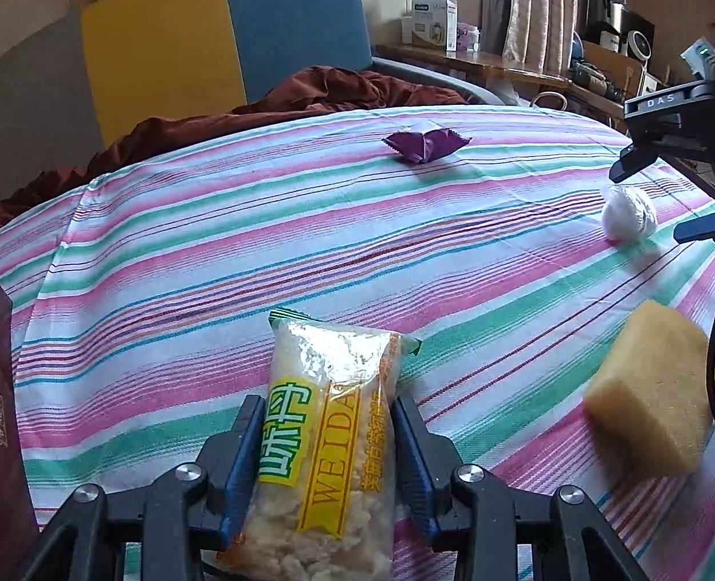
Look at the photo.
Next: the spot at (574, 154) or the spot at (427, 391), which is closer to the camera?
Options: the spot at (574, 154) | the spot at (427, 391)
the spot at (427, 391)
Estimate the camera's range to the spot at (498, 412).
Options: 12.3 cm | 5.6 cm
12.3 cm
Between the spot at (30, 397) and the spot at (574, 154), what's the distance?
Options: 31.9 cm | 94.4 cm | 54.9 cm
54.9 cm
Let me know the depth of the spot at (545, 466).
Options: 10.5 cm | 6.4 cm
10.5 cm
